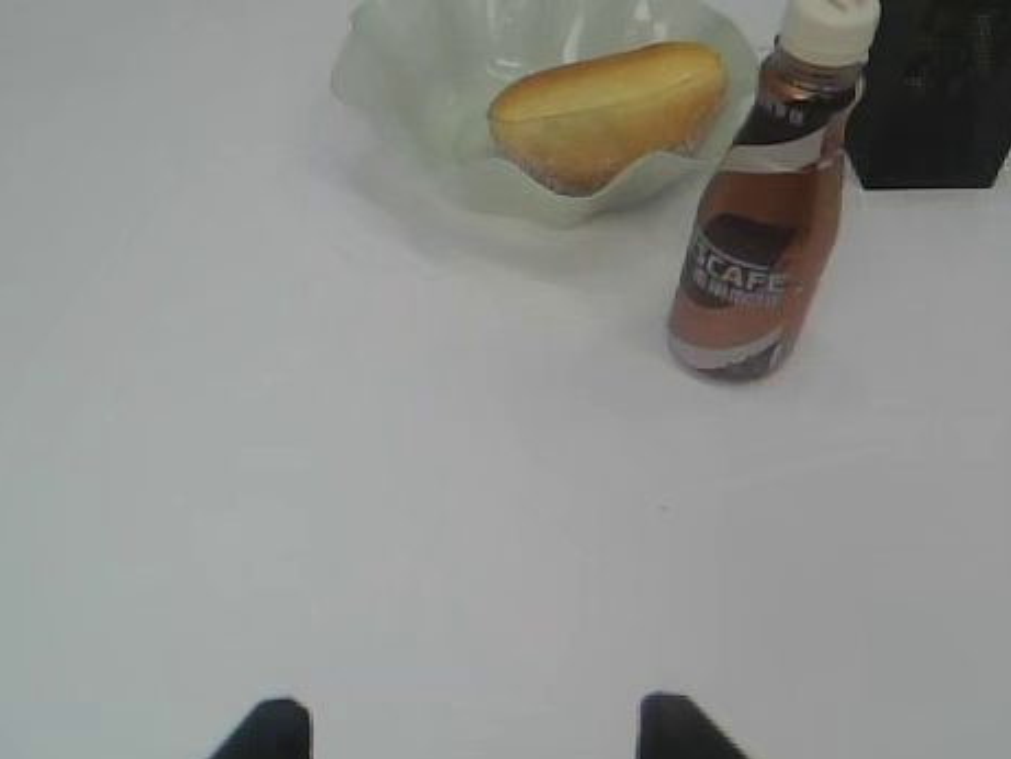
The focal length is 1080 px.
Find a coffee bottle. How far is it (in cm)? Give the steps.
Location: (770, 207)
Opposite edges: (719, 170), (838, 200)
Span in the image = √((838 − 719)² + (200 − 170)²) = 123 px
Physical span ≈ 4.7 cm
Depth = focal length × physical span ÷ span in the image = 1080 × 4.7 ÷ 123 = 41.3 cm
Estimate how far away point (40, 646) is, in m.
0.397
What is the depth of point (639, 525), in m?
0.438
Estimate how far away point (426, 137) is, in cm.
57.8
